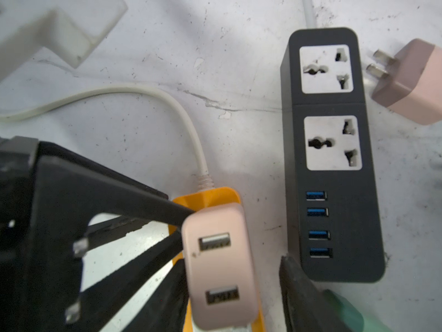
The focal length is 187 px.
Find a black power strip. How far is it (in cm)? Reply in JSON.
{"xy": [332, 178], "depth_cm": 11.7}
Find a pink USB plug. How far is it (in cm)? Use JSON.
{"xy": [219, 267], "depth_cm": 7.1}
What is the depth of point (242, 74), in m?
0.167
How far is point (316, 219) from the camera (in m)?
0.114
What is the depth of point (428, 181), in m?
0.142
